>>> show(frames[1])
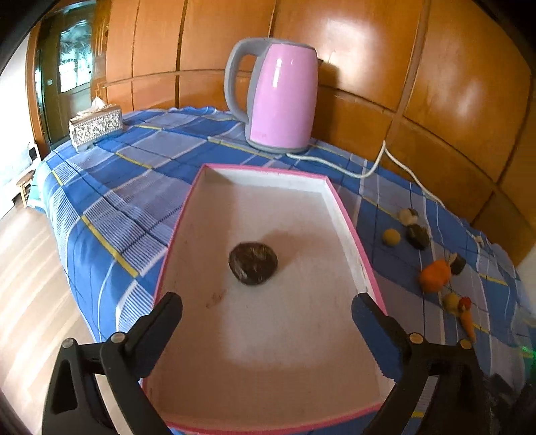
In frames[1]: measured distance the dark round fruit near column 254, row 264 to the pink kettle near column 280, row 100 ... 31.5cm.
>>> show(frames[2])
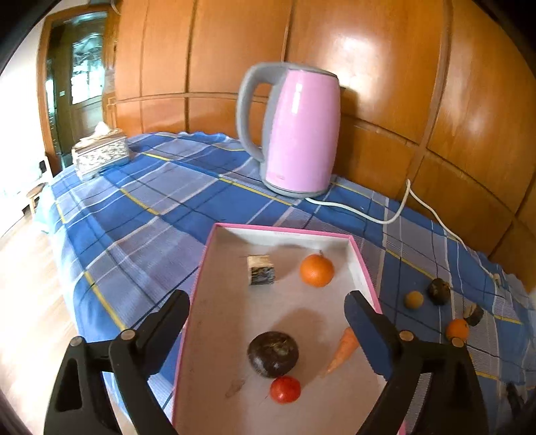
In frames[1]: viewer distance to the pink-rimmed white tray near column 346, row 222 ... 23.2cm.
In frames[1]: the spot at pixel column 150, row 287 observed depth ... 16.8cm.
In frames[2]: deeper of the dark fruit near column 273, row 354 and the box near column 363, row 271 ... The box.
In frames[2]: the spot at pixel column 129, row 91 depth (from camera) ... 71.3cm.
